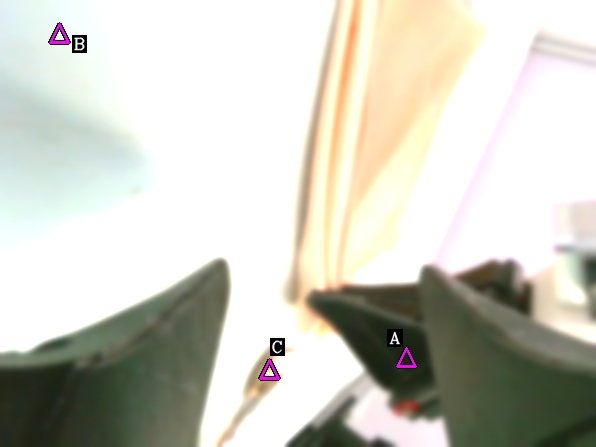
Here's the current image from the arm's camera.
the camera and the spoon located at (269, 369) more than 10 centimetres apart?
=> yes
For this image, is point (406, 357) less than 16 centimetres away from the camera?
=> no
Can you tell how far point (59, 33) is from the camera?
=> 10.5 centimetres
